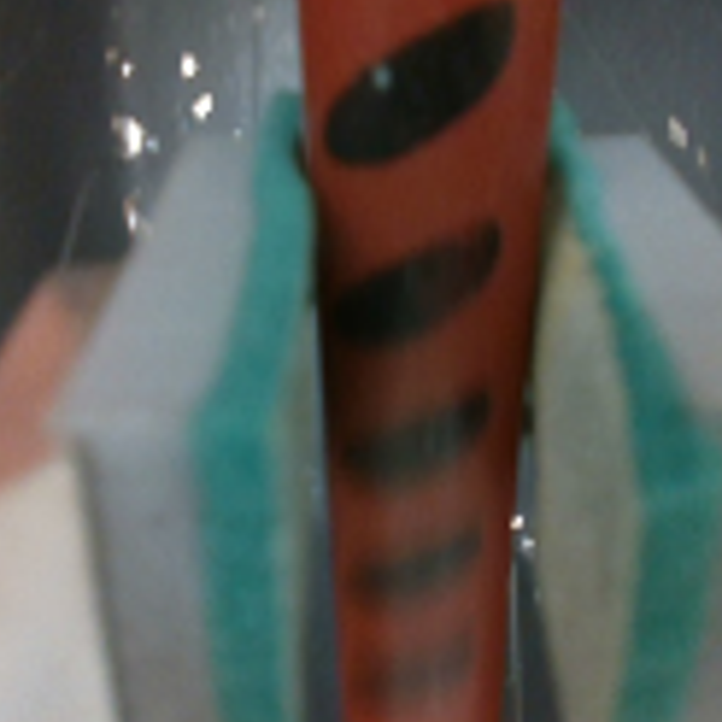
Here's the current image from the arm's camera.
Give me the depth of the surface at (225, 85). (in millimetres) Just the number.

178

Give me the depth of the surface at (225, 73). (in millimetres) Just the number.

178

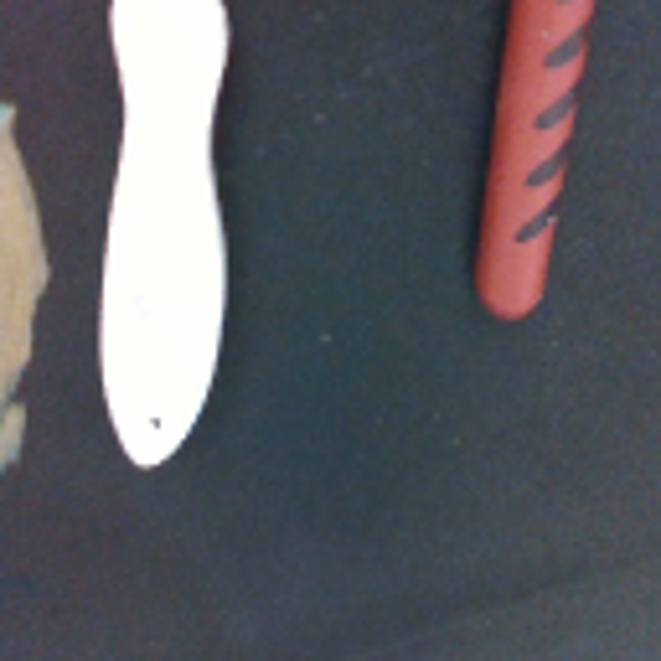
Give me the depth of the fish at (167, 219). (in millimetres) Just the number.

184

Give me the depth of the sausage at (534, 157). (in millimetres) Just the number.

181

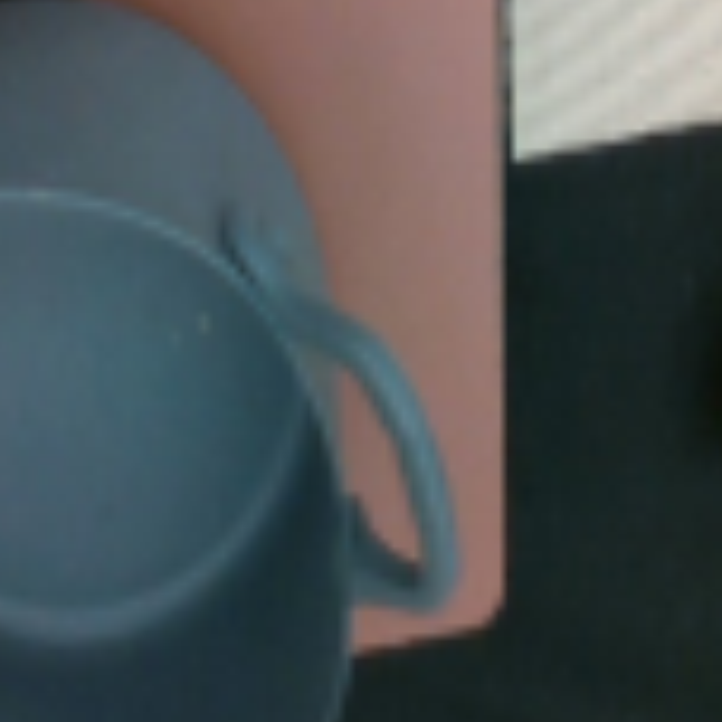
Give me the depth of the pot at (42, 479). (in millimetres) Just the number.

259

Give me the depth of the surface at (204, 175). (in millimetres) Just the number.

208

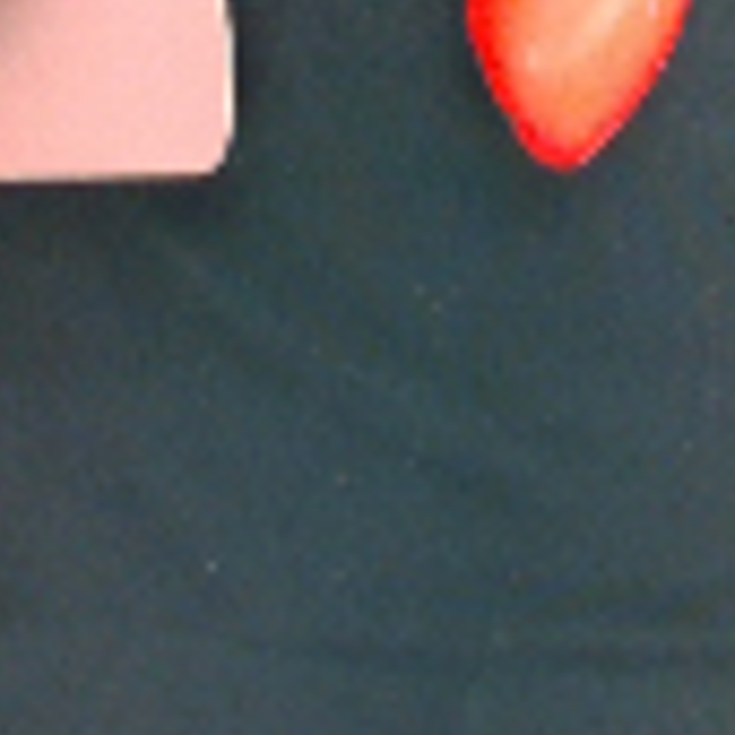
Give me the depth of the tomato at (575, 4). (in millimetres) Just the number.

280

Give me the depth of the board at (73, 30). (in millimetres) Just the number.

277

